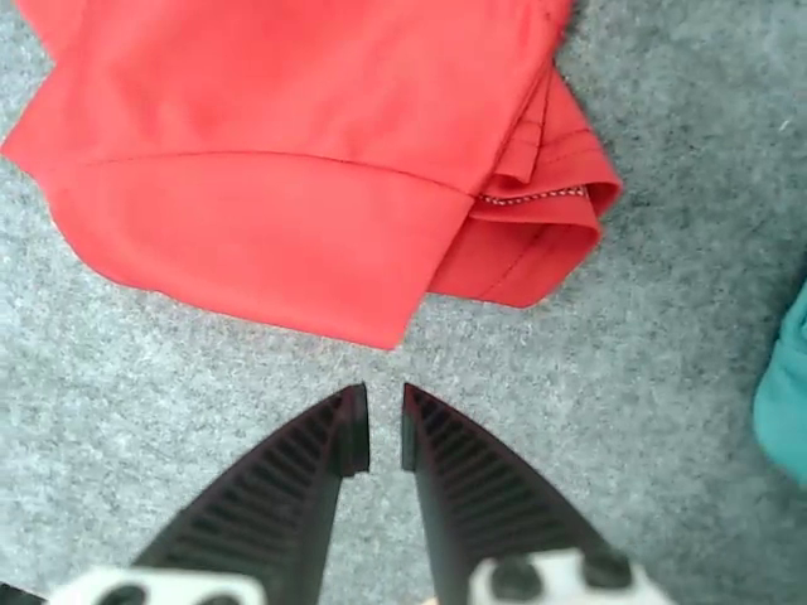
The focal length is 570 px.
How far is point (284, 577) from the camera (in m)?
0.078
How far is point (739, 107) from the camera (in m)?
0.185
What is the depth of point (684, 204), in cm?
19.3
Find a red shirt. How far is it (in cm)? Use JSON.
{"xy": [314, 164], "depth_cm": 17.3}
